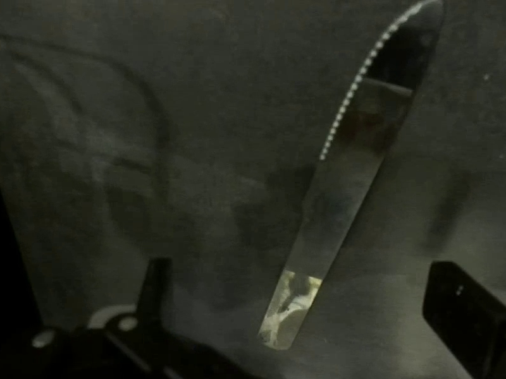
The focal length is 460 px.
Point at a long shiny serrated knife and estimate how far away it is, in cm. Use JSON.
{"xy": [375, 105], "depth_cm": 13.3}
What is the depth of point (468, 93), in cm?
12.4
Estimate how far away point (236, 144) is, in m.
0.155
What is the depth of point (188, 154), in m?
0.163
